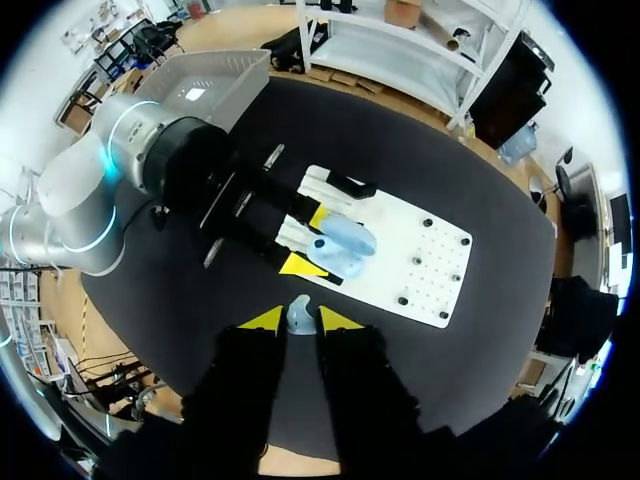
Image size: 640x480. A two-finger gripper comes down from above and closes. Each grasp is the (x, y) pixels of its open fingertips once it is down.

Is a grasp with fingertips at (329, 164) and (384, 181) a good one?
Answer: No

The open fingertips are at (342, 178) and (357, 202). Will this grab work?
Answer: No

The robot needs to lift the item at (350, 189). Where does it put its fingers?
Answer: [[344, 203], [354, 177]]

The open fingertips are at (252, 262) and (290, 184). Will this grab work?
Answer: Yes

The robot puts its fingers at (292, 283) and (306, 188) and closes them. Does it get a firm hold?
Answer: Yes

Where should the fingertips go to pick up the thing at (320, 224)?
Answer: [[261, 271], [315, 192]]

